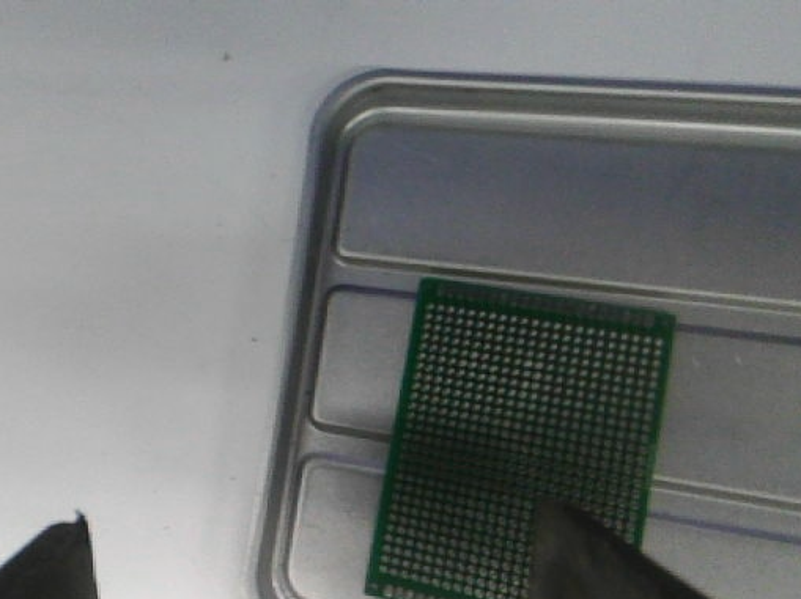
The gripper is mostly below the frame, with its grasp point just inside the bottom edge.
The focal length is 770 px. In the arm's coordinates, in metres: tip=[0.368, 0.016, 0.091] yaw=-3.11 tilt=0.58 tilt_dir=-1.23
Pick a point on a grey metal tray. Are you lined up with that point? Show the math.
Grey metal tray: pixel (657, 197)
Going straight down, the gripper lands at: (379, 543)
Gap right in the picture ≈ 0.072 m
Gap up in the picture ≈ 0.082 m
Picture right, in the arm's axes = (cos(yaw), sin(yaw)) = (cos(-3.11), sin(-3.11)) = (-1.000, -0.032)
Picture up, in the arm's axes = (-sin(yaw), cos(yaw)) = (0.032, -1.000)
Move = gap right × picture right + gap up × picture up = 0.072 × (-1.000, -0.032) + 0.082 × (0.032, -1.000) = (-0.069, -0.084) m
Target = tip + move = (0.368, 0.016) + (-0.069, -0.084) = (0.299, -0.068) m
Length of the move = √((-0.069)² + (-0.084)²) = 0.109 m
Lined up (within 0.02 m)? 0.109 ≥ 0.02, so no
